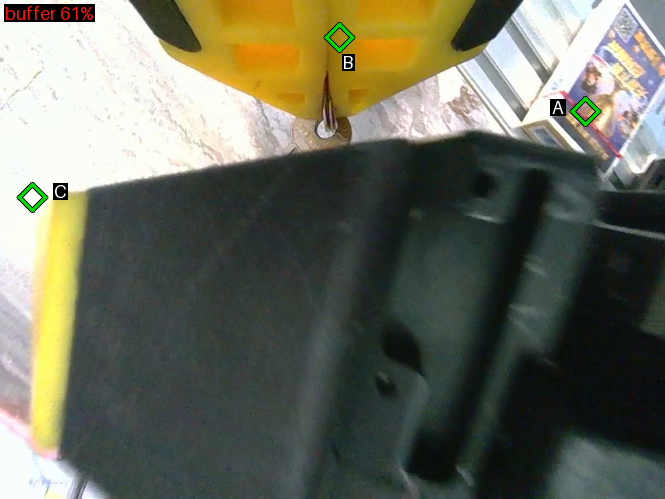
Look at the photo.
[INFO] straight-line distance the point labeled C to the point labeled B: 14.7 cm.
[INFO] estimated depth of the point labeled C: 15.3 cm.
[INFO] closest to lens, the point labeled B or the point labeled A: The point labeled B.
